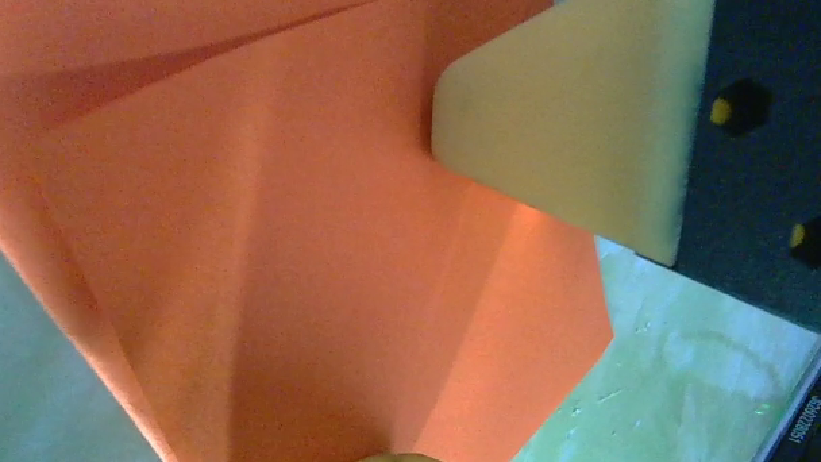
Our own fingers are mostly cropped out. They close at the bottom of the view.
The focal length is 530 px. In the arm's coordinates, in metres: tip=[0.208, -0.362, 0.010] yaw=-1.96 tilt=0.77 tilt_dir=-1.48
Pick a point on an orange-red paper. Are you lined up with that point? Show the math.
Orange-red paper: pixel (195, 161)
Where the gripper would land, going straight down: (395, 449)
Gap right in the picture ≈ -0.033 m
Gap up in the picture ≈ 0.049 m
Picture right, in the arm's axes = (cos(yaw), sin(yaw)) = (cos(-1.96), sin(-1.96)) = (-0.379, -0.925)
Picture up, in the arm's axes = (-sin(yaw), cos(yaw)) = (0.925, -0.379)
Move = gap right · picture right + gap up · picture up = -0.033 · (-0.379, -0.925) + 0.049 · (0.925, -0.379) = (0.058, 0.012) m
Target = tip + move = (0.208, -0.362) + (0.058, 0.012) = (0.266, -0.350) m
Distance to move = √(0.058² + 0.012²) = 0.059 m
Lined up (within 0.02 m)? 0.059 ≥ 0.02, so no
